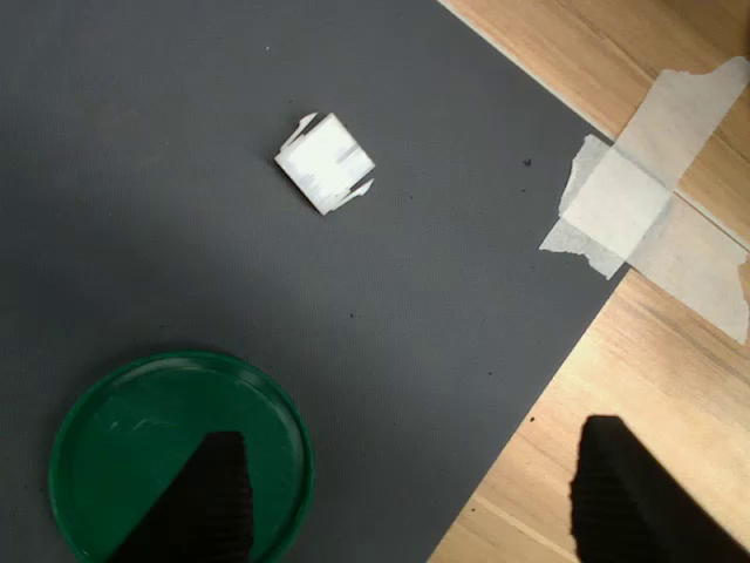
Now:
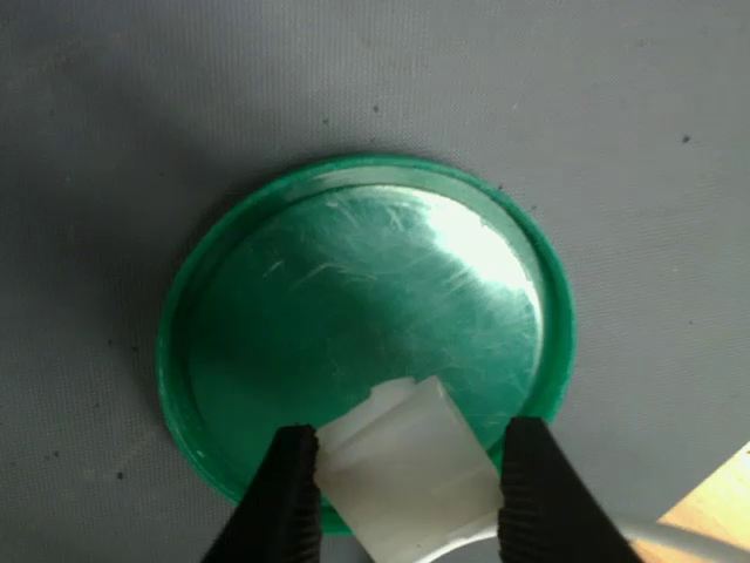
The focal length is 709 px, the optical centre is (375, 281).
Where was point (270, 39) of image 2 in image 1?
[92, 300]
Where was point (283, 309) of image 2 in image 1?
[122, 452]
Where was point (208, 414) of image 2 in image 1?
[85, 528]
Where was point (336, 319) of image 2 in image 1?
[158, 453]
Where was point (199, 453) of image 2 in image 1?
[81, 554]
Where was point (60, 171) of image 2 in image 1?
out of view
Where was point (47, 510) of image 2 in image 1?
out of view
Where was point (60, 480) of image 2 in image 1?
out of view
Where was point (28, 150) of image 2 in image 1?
out of view
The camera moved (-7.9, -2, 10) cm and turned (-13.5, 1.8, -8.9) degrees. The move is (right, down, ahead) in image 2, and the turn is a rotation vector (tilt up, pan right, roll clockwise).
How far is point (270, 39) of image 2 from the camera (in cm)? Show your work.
Match in image 1: (92, 300)
Lens distortion: small
With the camera's turn undone = (92, 300) rotated by (13.5, -1.8, 8.9) degrees = (71, 82)
Disparity in x = 71 - 270 = -199 px
Pixels from centre = 71 - 375 = -304 px
Depth = (focal length * move right - pixels from centre * move ahead) / disparity = (709 * (-7.9) - (-304) * 10) / (-199) = (-5601.1 - (-3040)) / (-199) = -2561.1 / (-199) = 12.9 cm
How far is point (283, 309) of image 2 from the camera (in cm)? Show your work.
Match in image 1: (122, 452)
Lens distortion: small
With the camera's turn undone = (122, 452) rotated by (13.5, -1.8, 8.9) degrees = (92, 241)
Disparity in x = 92 - 283 = -191 px
Pixels from centre = 92 - 375 = -283 px
Depth = (focal length * move right - pixels from centre * move ahead) / disparity = (709 * (-7.9) - (-283) * 10) / (-191) = (-5601.1 - (-2830)) / (-191) = -2771.1 / (-191) = 14.5 cm
